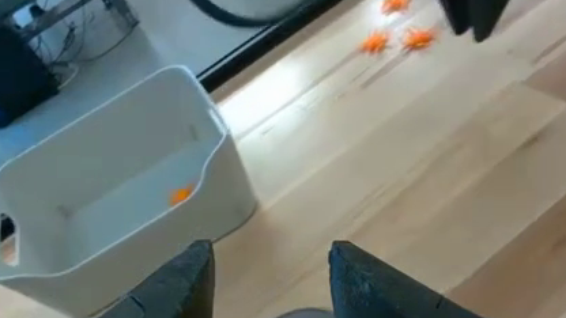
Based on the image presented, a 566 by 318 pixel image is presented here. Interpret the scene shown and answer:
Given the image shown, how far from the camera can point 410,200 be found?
309 millimetres

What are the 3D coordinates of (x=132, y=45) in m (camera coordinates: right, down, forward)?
(-0.971, -0.731, 2.797)

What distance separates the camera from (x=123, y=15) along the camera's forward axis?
3078 mm

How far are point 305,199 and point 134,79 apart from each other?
7.754 feet

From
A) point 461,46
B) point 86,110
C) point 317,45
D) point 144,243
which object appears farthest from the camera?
point 86,110

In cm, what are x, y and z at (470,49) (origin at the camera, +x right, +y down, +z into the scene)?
(15.7, -9.2, 39.8)

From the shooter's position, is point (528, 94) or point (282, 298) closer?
point (282, 298)

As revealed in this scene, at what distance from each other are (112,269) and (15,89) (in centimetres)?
281.1

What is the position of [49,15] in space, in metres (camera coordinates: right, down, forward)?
(-1.566, -0.966, 2.856)

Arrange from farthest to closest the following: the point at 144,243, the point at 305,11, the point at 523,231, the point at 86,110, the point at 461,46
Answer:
the point at 86,110
the point at 305,11
the point at 461,46
the point at 144,243
the point at 523,231

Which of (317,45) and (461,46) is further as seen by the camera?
(317,45)

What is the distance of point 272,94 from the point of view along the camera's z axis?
0.44 meters

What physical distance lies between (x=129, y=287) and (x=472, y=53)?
339 millimetres

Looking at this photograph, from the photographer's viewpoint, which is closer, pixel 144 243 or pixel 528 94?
pixel 144 243

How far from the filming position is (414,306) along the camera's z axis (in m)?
0.07

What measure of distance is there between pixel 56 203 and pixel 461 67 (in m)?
0.38

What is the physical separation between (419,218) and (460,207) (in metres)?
0.03

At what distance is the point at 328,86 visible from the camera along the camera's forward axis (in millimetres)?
423

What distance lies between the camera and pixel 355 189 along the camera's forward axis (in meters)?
0.33

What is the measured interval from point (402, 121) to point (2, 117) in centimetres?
294.5

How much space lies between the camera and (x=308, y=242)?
0.31m

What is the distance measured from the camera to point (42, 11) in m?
2.85

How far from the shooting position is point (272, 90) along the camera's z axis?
44.8 centimetres
